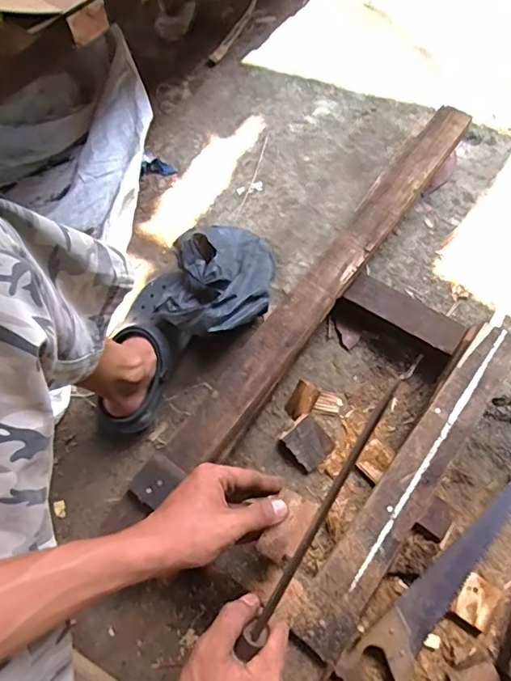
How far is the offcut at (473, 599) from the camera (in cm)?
68.4
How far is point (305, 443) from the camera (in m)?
0.77
